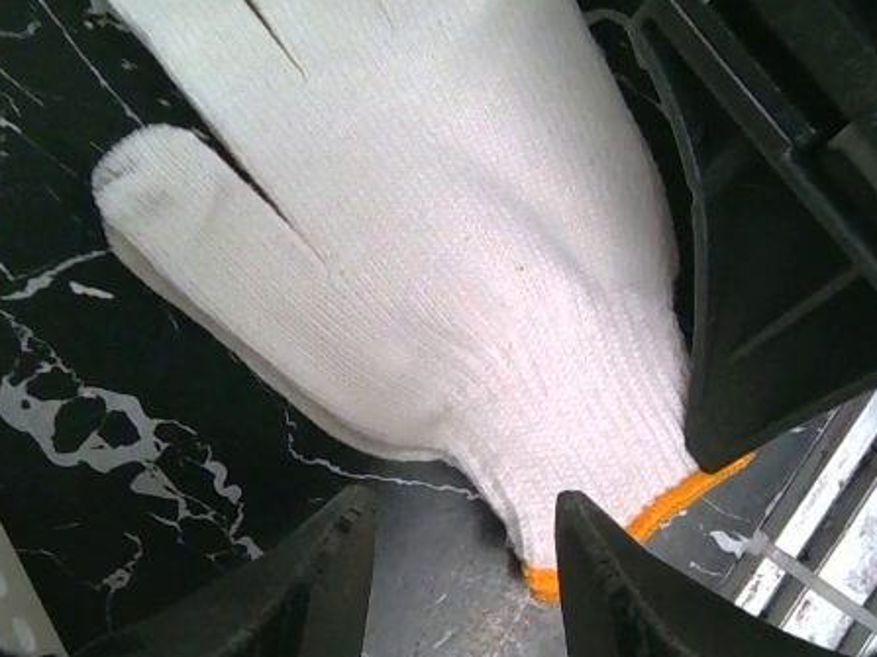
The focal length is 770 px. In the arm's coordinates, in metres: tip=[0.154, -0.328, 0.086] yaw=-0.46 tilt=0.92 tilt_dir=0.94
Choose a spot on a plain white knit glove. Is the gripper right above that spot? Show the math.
Plain white knit glove: pixel (436, 261)
Where the gripper would land: (410, 483)
Offset right in the picture: about 0.005 m
Offset up in the picture: about 0.060 m
Picture right, in the arm's axes = (cos(yaw), sin(yaw)) = (cos(-0.46), sin(-0.46)) = (0.896, -0.444)
Picture up, in the arm's axes = (-sin(yaw), cos(yaw)) = (0.444, 0.896)
Move = offset right * picture right + offset up * picture up = 0.005 * (0.896, -0.444) + 0.060 * (0.444, 0.896) = (0.031, 0.052) m
New position = tip + move = (0.154, -0.328) + (0.031, 0.052) = (0.185, -0.276) m
Distance to move = sqrt(0.031^2 + 0.052^2) = 0.061 m
Lined up (within 0.02 m)? 0.061 >= 0.02, so no
